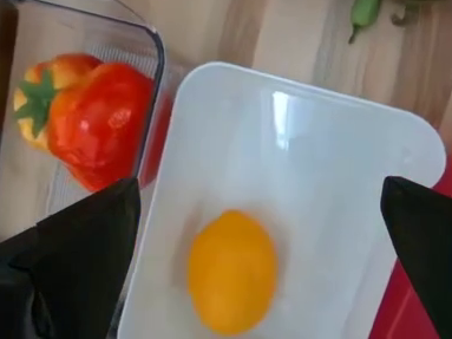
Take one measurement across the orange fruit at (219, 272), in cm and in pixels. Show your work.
True size ≈ 5.7 cm
Edges: (188, 272), (276, 272)
Apparent size = 276 − 188 = 88 px
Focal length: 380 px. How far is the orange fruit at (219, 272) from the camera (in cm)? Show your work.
Depth = focal length × true size ÷ apparent size = 380 × 5.7 ÷ 88 = 24.6 cm
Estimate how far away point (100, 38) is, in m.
0.318
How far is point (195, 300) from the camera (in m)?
0.246
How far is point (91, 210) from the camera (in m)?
0.083
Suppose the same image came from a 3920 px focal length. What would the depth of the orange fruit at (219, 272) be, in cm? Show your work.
Depth = focal length × true size ÷ apparent size = 3920 × 5.7 ÷ 88 = 253.9 cm
